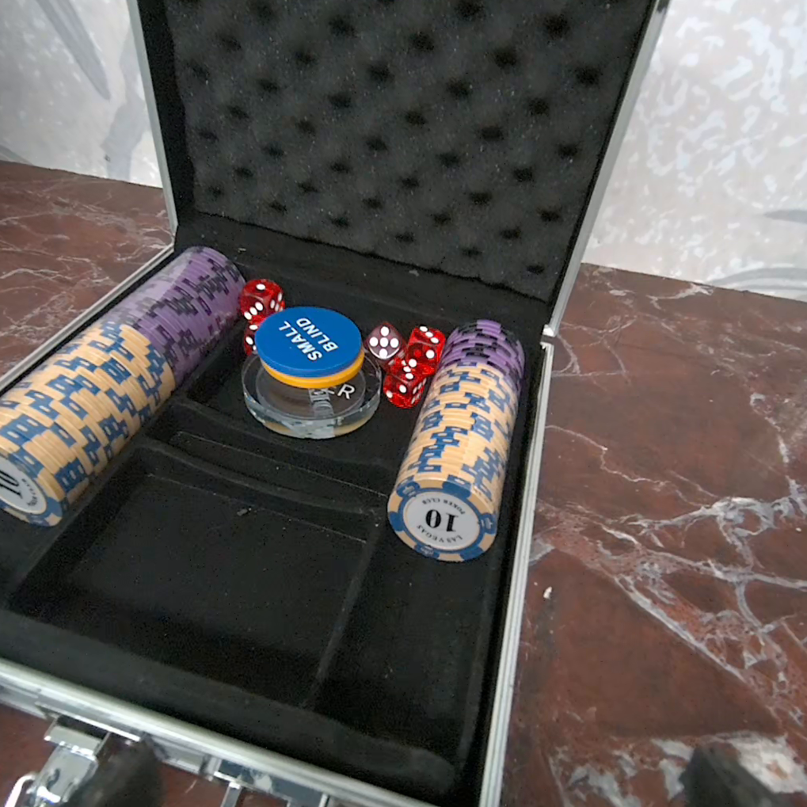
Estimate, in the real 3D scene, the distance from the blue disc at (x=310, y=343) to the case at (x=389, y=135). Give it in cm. 9.3
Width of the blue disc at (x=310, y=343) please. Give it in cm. 4.8
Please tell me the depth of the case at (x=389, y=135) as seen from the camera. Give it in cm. 23.9
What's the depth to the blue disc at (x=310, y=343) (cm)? 24.6
